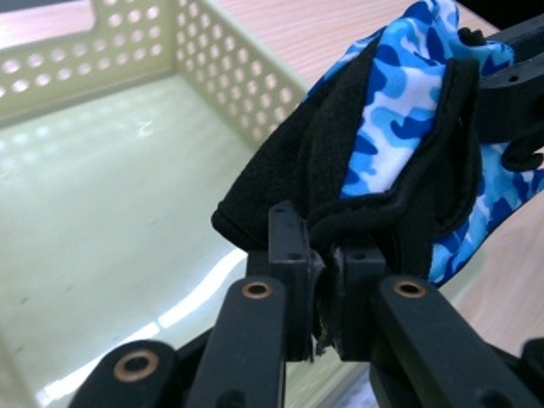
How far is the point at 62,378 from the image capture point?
185 mm

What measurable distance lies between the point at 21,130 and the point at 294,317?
0.897 ft

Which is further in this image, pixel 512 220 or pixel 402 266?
pixel 512 220

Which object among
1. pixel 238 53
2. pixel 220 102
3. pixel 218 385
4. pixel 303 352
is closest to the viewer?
pixel 218 385

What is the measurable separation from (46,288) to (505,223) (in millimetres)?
343

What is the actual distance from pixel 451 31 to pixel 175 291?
0.190 m

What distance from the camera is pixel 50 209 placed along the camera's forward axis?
0.773ft

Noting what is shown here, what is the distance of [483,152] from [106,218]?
215 millimetres

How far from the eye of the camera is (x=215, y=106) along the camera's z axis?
309 millimetres

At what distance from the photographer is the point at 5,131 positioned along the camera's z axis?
10.30 inches

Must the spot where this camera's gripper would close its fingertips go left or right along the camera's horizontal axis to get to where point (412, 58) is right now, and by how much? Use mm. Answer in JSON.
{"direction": "right", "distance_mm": 23}

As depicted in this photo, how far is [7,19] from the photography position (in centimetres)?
32.9

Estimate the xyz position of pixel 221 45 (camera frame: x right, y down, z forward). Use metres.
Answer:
(-0.036, -0.115, 0.268)

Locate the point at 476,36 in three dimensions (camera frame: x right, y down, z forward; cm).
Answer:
(6.0, -4.9, 10.7)

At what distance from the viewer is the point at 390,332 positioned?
0.204 feet

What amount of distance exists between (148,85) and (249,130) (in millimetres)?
101

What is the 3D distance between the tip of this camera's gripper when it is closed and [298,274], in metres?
0.039

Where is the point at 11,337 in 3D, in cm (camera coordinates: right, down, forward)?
(-13.4, 6.8, 19.1)

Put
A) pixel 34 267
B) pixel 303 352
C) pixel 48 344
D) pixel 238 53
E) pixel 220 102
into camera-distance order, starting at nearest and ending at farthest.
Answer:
1. pixel 303 352
2. pixel 48 344
3. pixel 34 267
4. pixel 238 53
5. pixel 220 102

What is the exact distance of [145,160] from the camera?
0.272m

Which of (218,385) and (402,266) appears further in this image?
(402,266)

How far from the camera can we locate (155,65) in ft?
1.051

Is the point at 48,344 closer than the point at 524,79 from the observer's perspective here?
No

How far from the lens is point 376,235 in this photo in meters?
0.092

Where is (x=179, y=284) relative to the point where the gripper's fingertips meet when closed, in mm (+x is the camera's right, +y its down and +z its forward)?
(-68, 41, 111)

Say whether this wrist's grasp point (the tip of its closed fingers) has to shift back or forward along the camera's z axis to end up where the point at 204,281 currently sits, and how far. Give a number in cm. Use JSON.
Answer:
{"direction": "forward", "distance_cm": 11.6}
